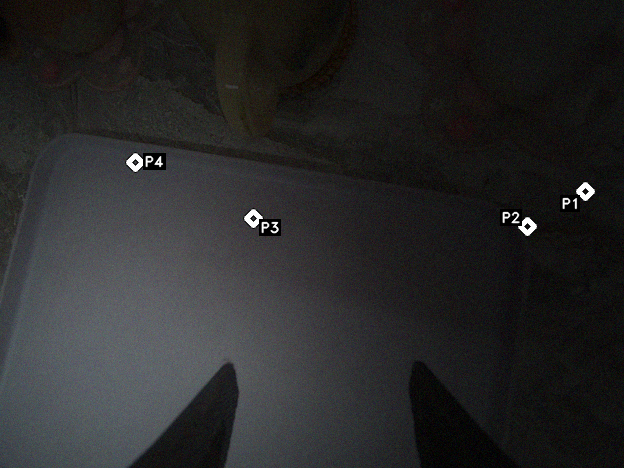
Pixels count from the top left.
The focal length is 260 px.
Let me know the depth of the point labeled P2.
6.7 inches.
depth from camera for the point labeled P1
6.6 inches.
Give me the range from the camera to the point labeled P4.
8.8 inches.
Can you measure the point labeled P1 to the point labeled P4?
13.1 inches.
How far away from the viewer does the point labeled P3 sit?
7.9 inches.
